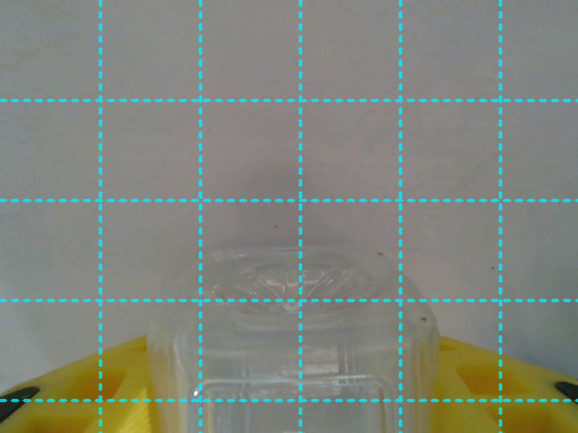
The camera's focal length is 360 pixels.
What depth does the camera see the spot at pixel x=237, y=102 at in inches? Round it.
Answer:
5 inches
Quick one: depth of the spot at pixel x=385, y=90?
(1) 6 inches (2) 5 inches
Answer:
2
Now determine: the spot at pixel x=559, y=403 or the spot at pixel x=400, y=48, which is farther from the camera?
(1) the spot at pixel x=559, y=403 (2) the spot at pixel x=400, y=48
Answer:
2
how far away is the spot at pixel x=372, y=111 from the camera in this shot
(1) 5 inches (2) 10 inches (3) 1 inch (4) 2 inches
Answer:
1
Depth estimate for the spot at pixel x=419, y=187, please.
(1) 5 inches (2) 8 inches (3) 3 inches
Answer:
1
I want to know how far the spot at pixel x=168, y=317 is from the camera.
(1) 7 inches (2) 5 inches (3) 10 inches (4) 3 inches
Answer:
2
